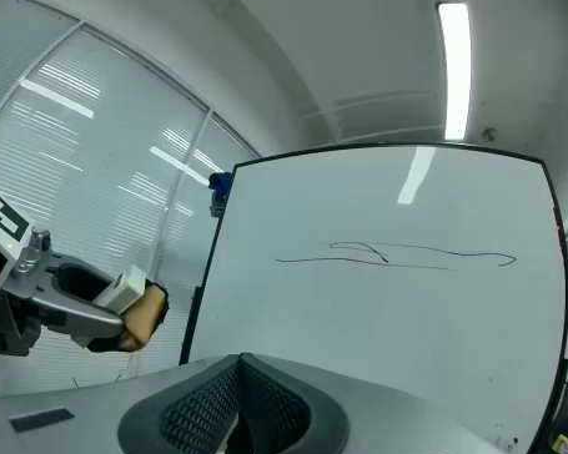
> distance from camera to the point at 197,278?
114 centimeters
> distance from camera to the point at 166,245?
98 centimeters
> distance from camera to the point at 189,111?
109 centimeters
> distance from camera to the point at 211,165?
126 centimeters
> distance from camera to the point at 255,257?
62 centimeters
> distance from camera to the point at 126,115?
75 centimeters
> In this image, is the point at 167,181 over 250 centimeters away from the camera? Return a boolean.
false
